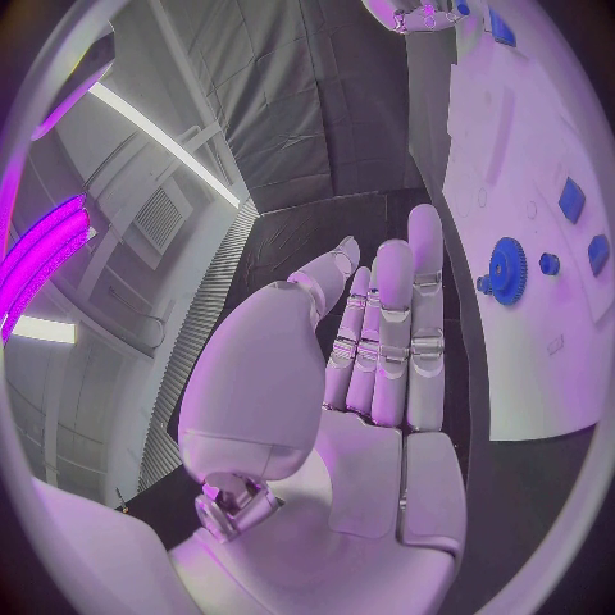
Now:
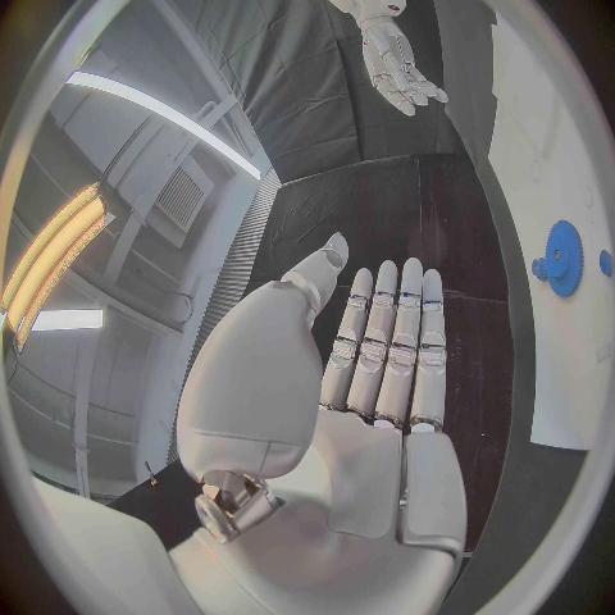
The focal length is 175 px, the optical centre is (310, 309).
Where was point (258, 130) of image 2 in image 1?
[238, 160]
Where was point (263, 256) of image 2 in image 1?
[238, 284]
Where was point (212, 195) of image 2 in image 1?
[190, 219]
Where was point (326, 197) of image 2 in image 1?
[299, 230]
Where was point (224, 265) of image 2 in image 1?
[199, 291]
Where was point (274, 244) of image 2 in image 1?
[249, 272]
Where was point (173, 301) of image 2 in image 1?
[145, 325]
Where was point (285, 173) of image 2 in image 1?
[262, 204]
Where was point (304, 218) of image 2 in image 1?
[278, 249]
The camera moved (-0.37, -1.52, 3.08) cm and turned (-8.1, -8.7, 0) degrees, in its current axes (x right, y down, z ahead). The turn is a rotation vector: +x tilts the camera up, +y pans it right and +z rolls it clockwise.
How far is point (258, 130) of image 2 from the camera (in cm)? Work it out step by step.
In image 1: (238, 160)
Lens distortion: too large to triangulate
Depth by eye ≈ 105.7 cm
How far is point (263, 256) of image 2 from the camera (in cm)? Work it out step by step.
In image 1: (238, 284)
Lens distortion: too large to triangulate
Depth by eye ≈ 129.4 cm
